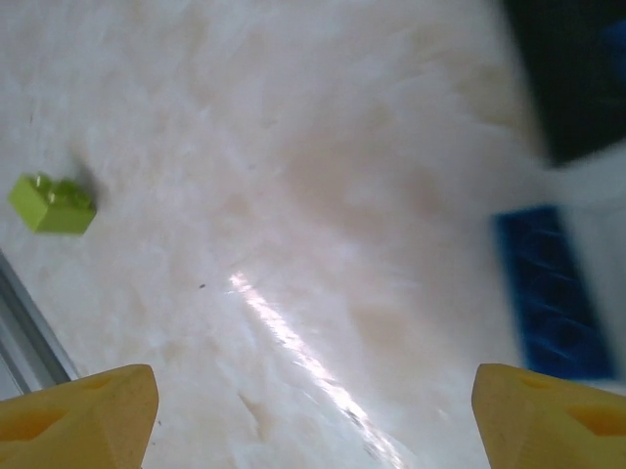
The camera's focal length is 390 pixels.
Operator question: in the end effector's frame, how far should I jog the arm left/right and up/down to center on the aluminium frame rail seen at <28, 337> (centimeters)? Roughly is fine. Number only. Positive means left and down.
[+20, +10]

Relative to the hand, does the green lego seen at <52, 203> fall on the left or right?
left

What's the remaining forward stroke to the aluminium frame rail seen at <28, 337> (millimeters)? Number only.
140

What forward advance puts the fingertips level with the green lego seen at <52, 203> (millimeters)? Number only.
138

